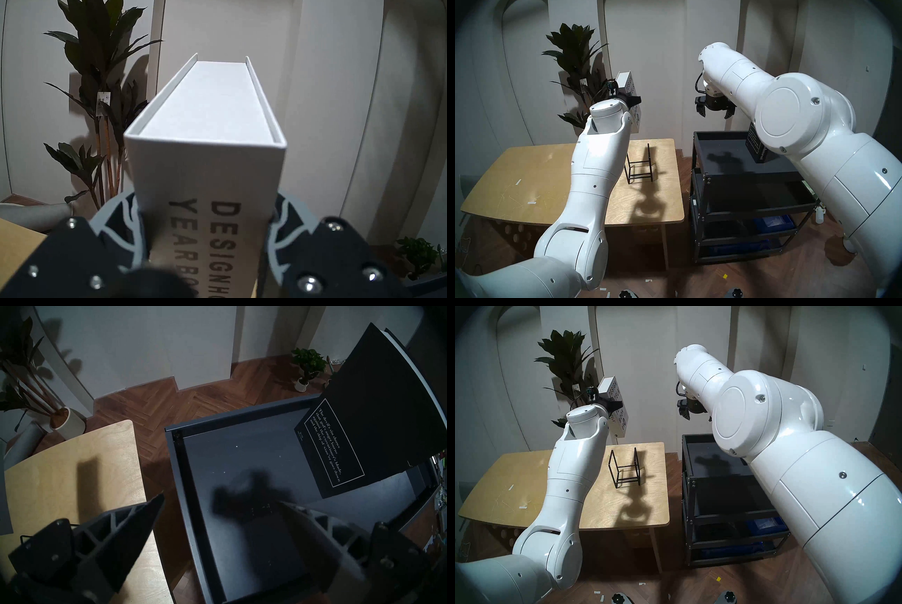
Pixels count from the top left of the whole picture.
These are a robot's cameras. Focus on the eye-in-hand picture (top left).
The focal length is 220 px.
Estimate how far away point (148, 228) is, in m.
0.090
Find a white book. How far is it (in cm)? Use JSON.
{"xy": [205, 148], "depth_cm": 7.4}
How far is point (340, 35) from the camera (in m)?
1.125
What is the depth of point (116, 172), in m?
1.337
